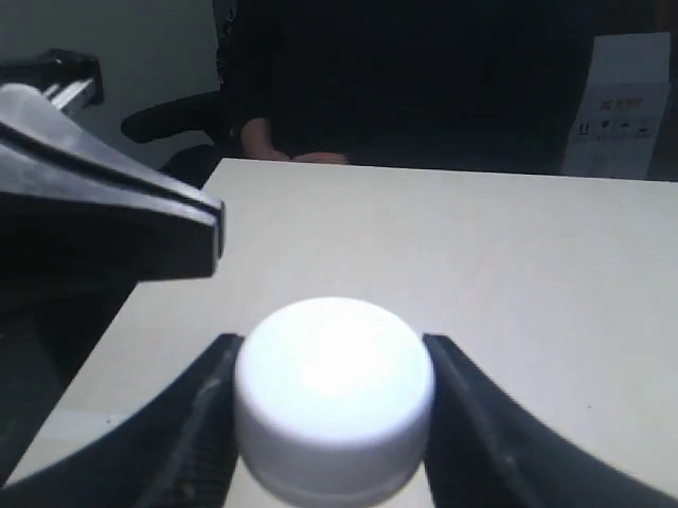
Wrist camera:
Q1. Need depth of the spot at (38, 37) from the camera.
A1. 32 inches

Q2. Measure the cap near (333, 398) to the spot at (611, 313), straight line.
A2. 16 inches

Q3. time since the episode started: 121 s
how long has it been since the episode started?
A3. 121 seconds

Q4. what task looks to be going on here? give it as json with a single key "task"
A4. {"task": "holding a white object with a gripper over a table"}

Q5. Nearer to camera: the spot at (131, 105), or the cap near (333, 398)?
A5. the cap near (333, 398)

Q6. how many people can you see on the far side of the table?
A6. there's one person, only partly in view.

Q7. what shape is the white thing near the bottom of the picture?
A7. rounded, like a short cylinder

